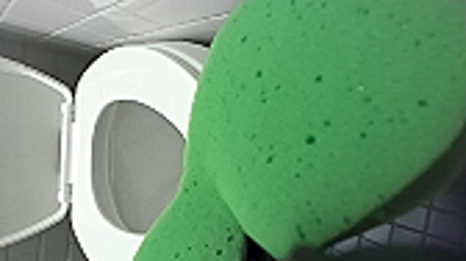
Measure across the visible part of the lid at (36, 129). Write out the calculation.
Real span ≈ 31.5 cm
Edge pixels: (36, 73), (36, 231)
Span in the image = 231 - 73 = 158 px
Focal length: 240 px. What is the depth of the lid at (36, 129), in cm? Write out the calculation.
Depth = focal length · real span / span in the image = 240 · 31.5 / 158 = 47.8 cm
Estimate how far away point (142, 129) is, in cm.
56.2
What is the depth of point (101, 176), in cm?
49.6
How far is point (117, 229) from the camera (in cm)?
39.5
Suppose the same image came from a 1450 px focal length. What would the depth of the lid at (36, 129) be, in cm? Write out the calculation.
Depth = focal length · real span / span in the image = 1450 · 31.5 / 158 = 289.1 cm
